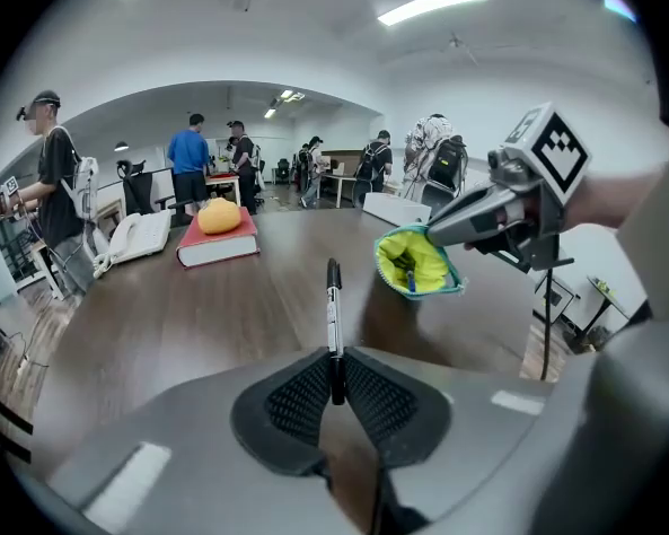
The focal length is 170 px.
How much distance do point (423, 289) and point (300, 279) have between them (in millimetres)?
205

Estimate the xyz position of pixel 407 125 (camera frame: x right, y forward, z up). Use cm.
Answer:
(138.9, 254.3, 273.0)

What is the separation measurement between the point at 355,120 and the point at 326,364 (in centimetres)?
494.0

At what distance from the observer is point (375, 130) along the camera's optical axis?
3.118 meters

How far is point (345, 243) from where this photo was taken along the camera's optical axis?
46.1 centimetres

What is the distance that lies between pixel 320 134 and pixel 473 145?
4.375 m

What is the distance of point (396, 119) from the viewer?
2.658 meters

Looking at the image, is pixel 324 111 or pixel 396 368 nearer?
pixel 396 368

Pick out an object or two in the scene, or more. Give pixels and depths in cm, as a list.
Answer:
- black pen [333, 303]: 14.1 cm

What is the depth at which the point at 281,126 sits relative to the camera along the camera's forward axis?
4914mm

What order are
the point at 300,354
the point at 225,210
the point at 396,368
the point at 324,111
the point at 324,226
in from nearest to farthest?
the point at 396,368, the point at 300,354, the point at 225,210, the point at 324,226, the point at 324,111

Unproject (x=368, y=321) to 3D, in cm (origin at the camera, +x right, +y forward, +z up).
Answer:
(4.9, 23.6, -7.8)

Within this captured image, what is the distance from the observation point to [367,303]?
268 mm

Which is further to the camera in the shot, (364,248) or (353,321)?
(364,248)

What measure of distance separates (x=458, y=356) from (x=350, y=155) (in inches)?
185.78

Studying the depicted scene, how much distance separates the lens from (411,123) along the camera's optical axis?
246.8 centimetres

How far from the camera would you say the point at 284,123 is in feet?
16.069

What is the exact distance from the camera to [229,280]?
28.4cm
